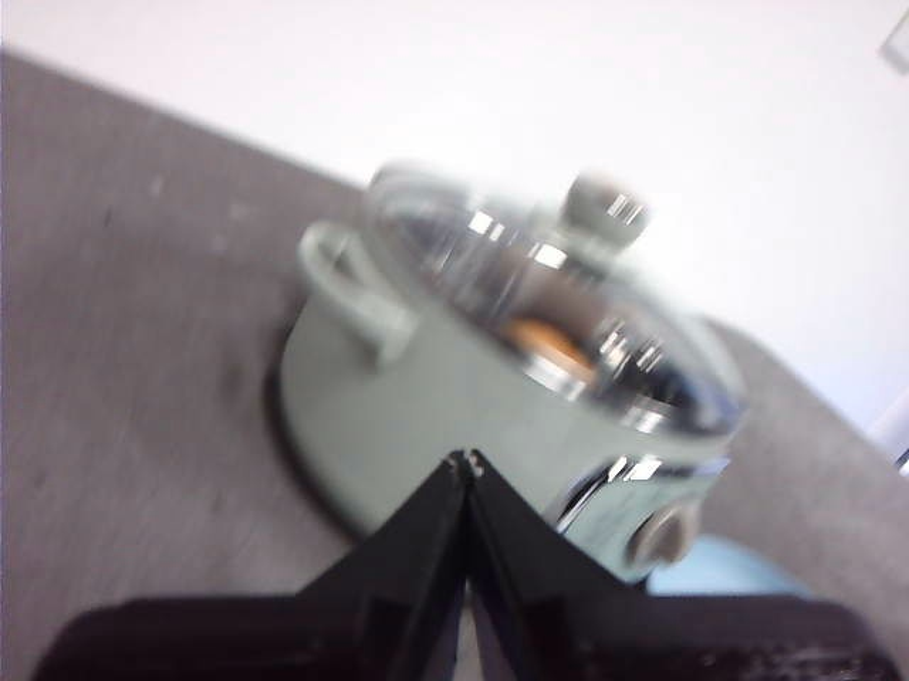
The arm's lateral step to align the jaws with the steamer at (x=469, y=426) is 0.2 cm right.
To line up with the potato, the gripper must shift right.
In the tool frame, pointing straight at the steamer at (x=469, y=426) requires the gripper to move down.
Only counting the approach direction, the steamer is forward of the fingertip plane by 12.4 cm.
